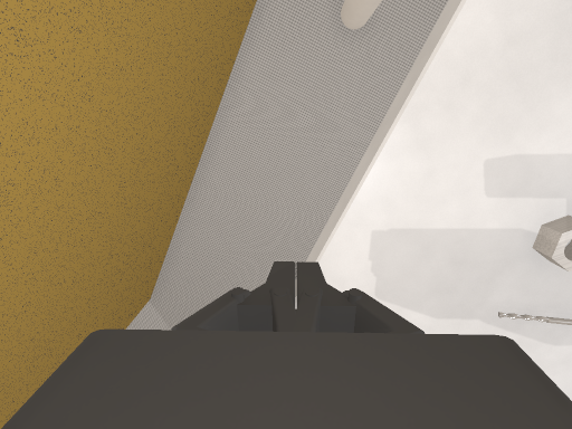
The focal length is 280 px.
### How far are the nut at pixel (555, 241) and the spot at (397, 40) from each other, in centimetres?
around 92.8 cm

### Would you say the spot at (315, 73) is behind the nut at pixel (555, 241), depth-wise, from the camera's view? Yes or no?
yes

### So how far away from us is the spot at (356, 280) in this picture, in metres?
around 0.225 m

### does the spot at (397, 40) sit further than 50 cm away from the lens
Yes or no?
yes

